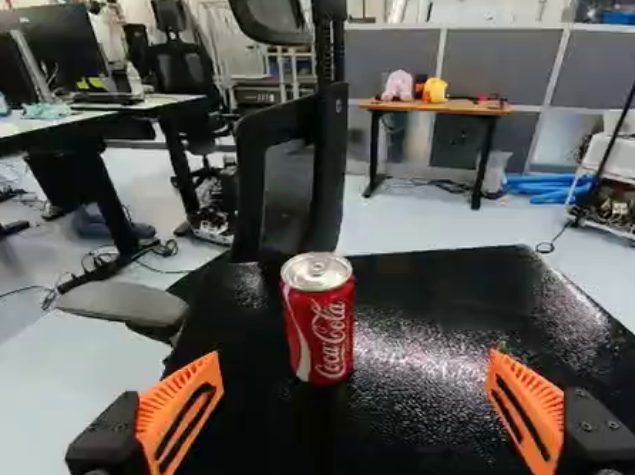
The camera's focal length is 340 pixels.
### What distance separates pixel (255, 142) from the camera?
0.555 m.

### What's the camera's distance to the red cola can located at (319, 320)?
0.268 m.

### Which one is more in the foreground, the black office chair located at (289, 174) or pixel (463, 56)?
The black office chair located at (289, 174).

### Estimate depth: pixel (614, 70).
2.375 m.

